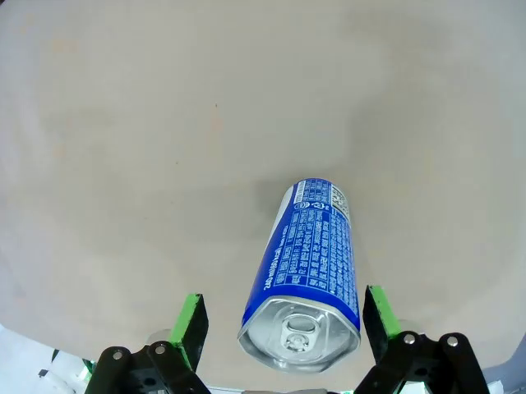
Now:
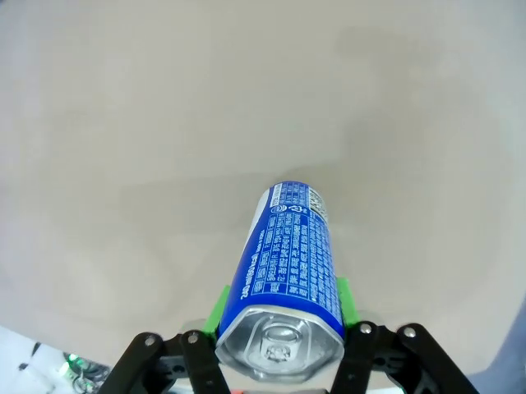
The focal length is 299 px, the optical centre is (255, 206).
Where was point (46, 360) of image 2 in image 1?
[65, 366]
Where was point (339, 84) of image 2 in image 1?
[334, 70]
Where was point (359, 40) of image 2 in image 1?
[352, 19]
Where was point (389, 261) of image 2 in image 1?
[402, 259]
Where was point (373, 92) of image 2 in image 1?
[372, 75]
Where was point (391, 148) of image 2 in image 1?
[397, 137]
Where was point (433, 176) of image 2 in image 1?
[445, 166]
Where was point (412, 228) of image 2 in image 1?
[424, 223]
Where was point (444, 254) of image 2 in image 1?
[460, 249]
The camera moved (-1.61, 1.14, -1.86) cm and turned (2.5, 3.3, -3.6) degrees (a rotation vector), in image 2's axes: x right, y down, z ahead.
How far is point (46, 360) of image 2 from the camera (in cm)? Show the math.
In image 1: (65, 366)
Lens distortion: too large to triangulate
Depth by eye ≈ 56.1 cm
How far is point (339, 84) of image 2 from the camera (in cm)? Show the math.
In image 1: (334, 70)
Lens distortion: too large to triangulate
Depth by eye ≈ 20.9 cm
